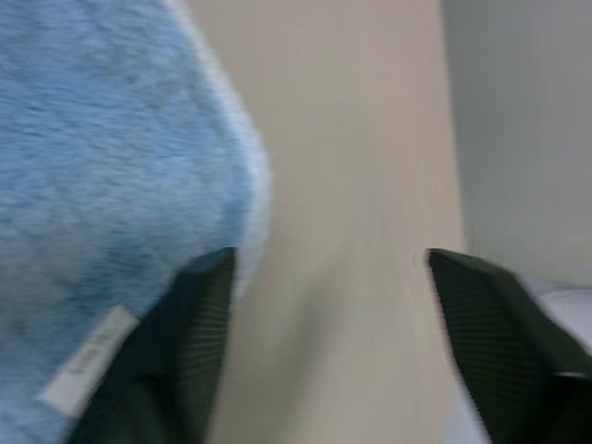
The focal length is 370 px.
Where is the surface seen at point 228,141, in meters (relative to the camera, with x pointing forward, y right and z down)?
(0.117, -0.020, -0.026)

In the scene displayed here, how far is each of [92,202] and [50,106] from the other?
23 millimetres

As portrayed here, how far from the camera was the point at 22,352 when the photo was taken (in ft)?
0.256

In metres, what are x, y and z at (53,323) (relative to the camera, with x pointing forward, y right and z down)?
(0.082, -0.054, 0.023)

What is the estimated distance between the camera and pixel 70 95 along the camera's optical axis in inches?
3.36

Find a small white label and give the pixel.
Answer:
(89, 370)

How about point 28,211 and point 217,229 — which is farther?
point 217,229

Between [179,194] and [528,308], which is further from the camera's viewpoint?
[179,194]

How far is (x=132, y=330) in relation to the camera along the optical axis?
0.206 ft

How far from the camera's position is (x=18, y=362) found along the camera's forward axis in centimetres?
7.8

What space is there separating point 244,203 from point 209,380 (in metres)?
0.062

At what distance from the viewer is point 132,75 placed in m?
0.094

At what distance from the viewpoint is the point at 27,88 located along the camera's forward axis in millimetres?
80

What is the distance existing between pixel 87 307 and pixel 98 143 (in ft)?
0.132

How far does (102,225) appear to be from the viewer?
0.091 m

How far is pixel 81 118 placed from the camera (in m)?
0.087
